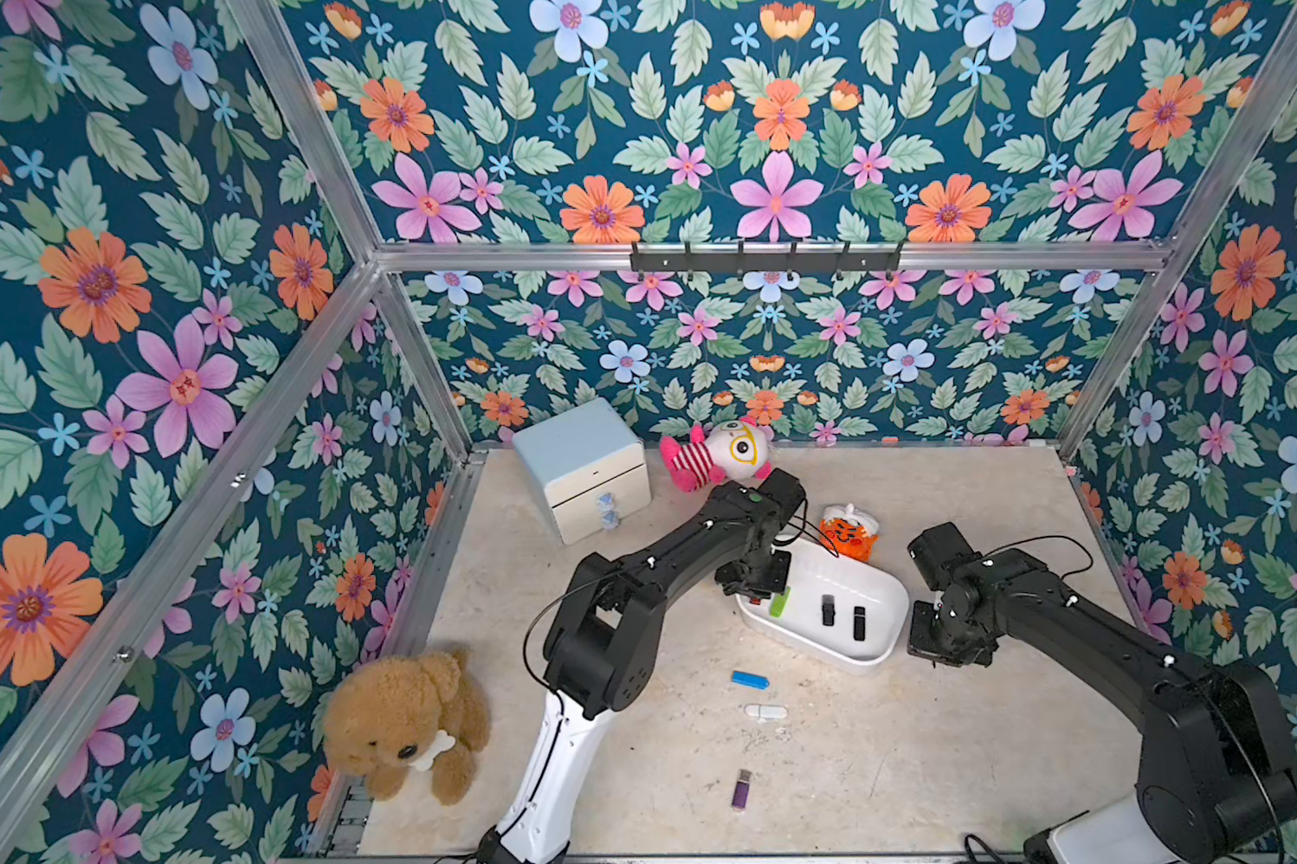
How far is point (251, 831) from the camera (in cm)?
74.5
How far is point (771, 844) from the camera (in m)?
0.796
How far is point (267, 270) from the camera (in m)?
0.771
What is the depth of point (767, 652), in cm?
96.3
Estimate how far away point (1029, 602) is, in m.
0.591
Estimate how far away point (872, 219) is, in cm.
93.0
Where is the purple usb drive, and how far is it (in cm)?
(739, 796), 82.8 cm
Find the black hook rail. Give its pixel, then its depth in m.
(740, 261), 0.941 m
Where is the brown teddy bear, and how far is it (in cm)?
(385, 718), 69.9 cm
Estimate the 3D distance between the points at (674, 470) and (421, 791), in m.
0.612
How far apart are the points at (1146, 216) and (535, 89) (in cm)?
86.6
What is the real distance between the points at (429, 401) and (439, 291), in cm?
22.6
